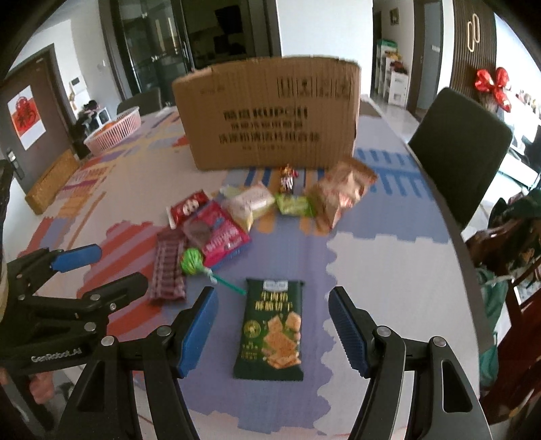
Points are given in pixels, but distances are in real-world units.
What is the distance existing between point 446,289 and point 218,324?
22.7cm

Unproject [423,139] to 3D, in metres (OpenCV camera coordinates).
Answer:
(0.557, -0.349, 0.571)

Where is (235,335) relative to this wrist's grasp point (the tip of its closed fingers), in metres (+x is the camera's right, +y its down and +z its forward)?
(-0.033, 0.048, 0.027)

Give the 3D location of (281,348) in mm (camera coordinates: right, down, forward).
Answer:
(6, 85, 138)

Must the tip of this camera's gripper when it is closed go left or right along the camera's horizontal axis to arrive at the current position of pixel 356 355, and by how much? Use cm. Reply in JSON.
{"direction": "right", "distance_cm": 3.3}

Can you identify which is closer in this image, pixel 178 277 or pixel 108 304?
pixel 108 304

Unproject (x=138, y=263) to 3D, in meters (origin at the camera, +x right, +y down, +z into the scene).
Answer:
(-0.163, 0.036, 0.212)

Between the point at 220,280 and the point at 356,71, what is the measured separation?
253mm

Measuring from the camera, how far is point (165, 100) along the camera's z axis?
145.7 centimetres

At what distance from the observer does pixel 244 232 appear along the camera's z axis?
20.9 centimetres

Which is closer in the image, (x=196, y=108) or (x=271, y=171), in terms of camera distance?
(x=196, y=108)

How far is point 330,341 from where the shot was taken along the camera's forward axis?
0.15 metres

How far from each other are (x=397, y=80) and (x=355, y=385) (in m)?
3.73

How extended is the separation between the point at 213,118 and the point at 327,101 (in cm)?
14.2

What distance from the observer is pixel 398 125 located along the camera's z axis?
2.02 metres

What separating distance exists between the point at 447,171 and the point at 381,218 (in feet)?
1.79

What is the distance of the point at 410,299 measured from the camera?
158 mm

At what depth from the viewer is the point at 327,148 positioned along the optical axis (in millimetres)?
246

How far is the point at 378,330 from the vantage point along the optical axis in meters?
0.07

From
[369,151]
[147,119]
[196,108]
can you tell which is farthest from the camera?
[147,119]

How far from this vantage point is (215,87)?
19.3 cm

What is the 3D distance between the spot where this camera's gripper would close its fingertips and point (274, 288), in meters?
0.04

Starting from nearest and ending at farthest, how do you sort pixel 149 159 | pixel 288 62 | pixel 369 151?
pixel 288 62, pixel 369 151, pixel 149 159

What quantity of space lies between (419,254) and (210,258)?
217 mm

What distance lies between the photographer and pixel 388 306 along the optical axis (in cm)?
15.8

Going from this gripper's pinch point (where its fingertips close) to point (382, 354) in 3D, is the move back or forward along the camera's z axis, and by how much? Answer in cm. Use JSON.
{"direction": "back", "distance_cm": 6.9}

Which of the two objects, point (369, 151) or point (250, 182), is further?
point (369, 151)
